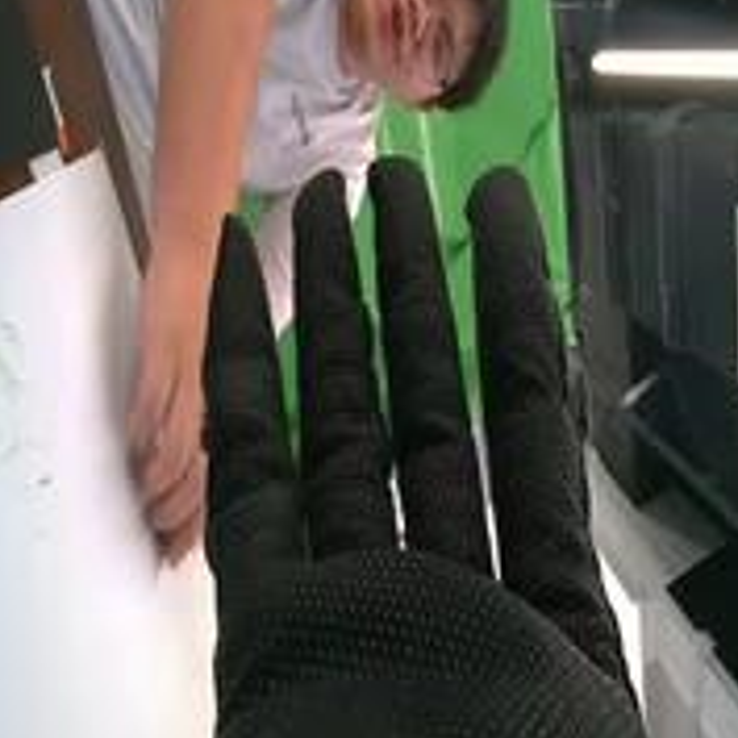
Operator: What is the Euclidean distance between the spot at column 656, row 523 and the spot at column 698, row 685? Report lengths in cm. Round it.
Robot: That's roughly 73 centimeters.
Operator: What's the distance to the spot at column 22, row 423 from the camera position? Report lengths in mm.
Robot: 257 millimeters from the camera.
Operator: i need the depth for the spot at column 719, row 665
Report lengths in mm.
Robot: About 2361 millimeters from the camera.
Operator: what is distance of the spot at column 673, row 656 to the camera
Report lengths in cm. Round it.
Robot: 259 centimeters or so.
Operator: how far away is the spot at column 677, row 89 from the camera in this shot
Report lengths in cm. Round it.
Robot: It's about 198 centimeters away.
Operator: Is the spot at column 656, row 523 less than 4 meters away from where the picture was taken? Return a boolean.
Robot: True
